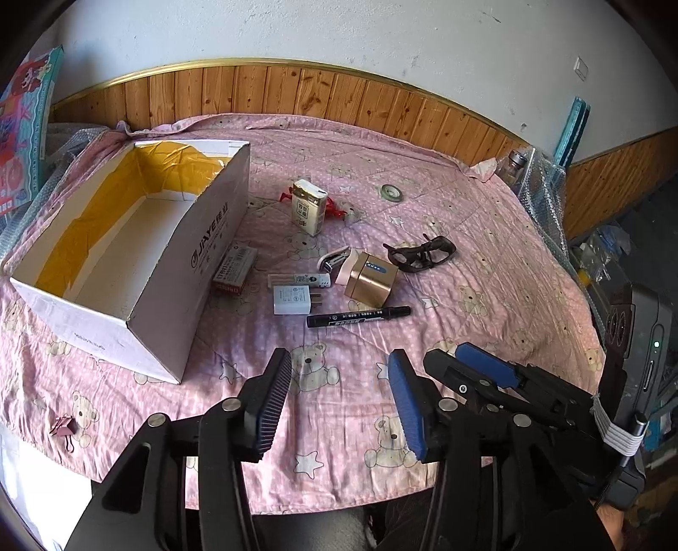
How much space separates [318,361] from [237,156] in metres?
0.271

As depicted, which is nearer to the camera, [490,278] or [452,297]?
[452,297]

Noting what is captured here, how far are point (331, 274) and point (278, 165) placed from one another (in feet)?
1.004

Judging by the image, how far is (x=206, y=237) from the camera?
250 mm

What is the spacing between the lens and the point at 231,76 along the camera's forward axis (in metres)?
0.488

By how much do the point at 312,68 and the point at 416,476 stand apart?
854mm

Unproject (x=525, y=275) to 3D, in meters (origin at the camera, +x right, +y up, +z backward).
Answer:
(0.420, 0.026, -0.478)

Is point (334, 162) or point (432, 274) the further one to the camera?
point (334, 162)

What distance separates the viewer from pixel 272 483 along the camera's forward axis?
0.179 meters

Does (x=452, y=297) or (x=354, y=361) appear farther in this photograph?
(x=452, y=297)

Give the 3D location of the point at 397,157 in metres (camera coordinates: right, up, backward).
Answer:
(0.173, 0.385, -0.691)

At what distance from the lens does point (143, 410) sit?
0.186 m

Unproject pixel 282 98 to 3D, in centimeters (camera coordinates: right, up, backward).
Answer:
(-15.8, 52.7, -57.3)

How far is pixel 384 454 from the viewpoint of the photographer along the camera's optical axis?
0.713 ft

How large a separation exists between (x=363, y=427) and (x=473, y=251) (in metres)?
0.411

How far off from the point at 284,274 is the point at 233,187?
134mm

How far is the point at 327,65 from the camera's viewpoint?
51.4 centimetres

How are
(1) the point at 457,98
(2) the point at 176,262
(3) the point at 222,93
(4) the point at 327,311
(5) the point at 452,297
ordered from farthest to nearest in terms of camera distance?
(1) the point at 457,98
(3) the point at 222,93
(5) the point at 452,297
(4) the point at 327,311
(2) the point at 176,262

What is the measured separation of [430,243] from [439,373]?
1.012ft

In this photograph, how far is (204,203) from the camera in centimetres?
22.6

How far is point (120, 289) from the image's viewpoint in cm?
25.8

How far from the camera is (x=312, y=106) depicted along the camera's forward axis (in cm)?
60.8

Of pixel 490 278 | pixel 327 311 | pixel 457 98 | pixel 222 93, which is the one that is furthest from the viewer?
pixel 457 98
